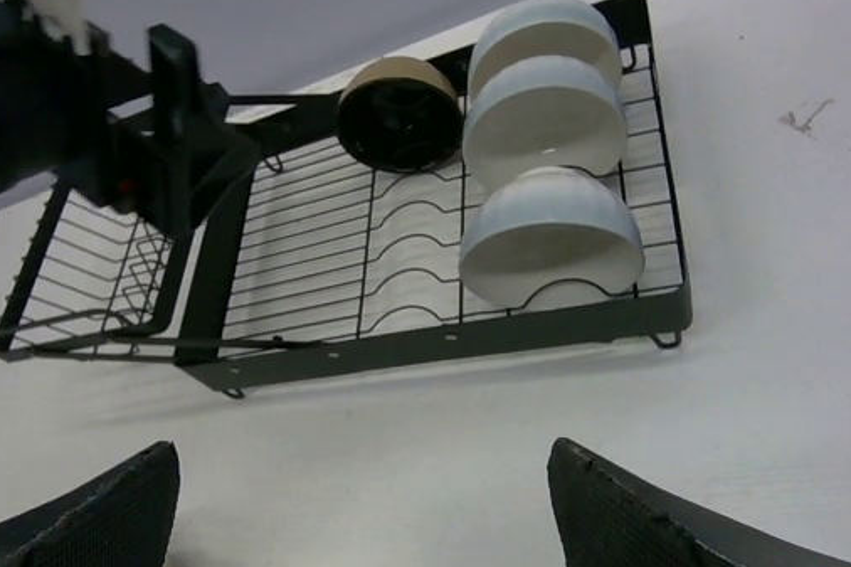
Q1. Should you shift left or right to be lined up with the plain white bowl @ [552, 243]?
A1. right

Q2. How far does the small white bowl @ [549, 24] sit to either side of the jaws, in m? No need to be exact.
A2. right by 0.12 m

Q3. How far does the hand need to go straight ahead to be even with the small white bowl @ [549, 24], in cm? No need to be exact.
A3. 39 cm

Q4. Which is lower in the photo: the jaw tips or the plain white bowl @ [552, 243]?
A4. the jaw tips

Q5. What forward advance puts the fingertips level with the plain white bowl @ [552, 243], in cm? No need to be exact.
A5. 25 cm

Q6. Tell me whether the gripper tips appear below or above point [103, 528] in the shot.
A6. above

